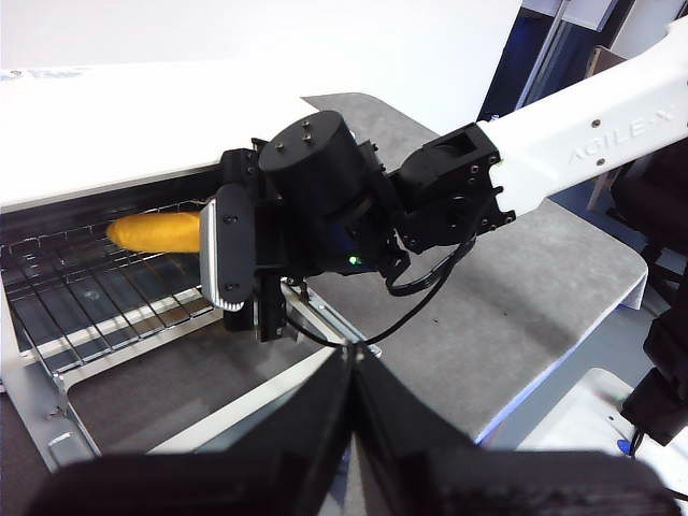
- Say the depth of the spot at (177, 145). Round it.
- I'd say 40 centimetres.
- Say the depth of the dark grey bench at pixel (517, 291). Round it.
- I'd say 71 centimetres.
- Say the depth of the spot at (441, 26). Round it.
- I'd say 131 centimetres.
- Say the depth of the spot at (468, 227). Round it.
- I'd say 32 centimetres.
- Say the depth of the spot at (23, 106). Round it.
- I'd say 40 centimetres.
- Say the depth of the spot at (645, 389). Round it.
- I'd say 54 centimetres.
